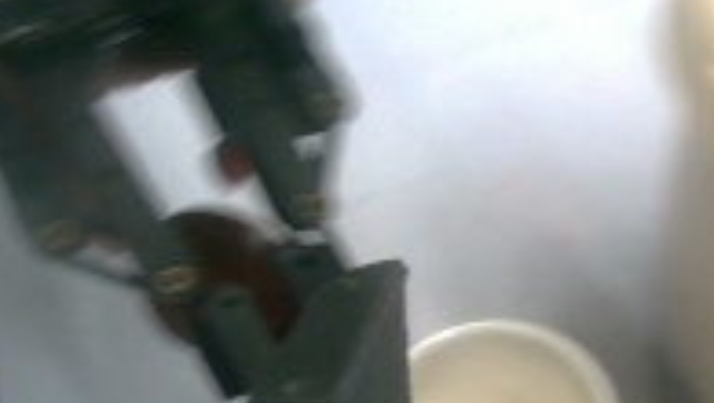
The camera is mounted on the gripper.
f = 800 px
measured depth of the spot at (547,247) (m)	0.338
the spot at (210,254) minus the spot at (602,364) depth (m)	-0.096
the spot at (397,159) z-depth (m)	0.391
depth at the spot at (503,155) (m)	0.385
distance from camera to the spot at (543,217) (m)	0.352
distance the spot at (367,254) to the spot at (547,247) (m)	0.078
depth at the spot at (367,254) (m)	0.349
